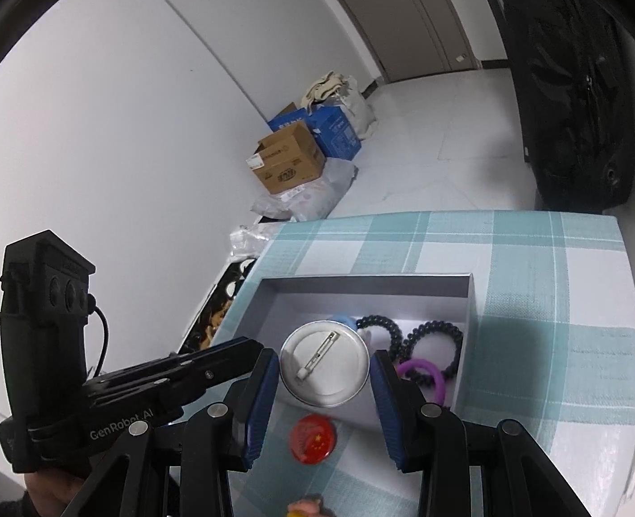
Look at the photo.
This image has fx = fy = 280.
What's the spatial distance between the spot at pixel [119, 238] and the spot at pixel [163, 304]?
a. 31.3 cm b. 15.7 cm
a.
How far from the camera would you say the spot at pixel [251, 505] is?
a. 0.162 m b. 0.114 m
a.
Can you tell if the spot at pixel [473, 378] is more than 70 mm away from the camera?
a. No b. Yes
b.
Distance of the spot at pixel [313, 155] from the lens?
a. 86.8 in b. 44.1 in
b.
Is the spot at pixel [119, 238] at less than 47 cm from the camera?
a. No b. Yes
a.
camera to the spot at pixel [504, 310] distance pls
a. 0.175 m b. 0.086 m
a.
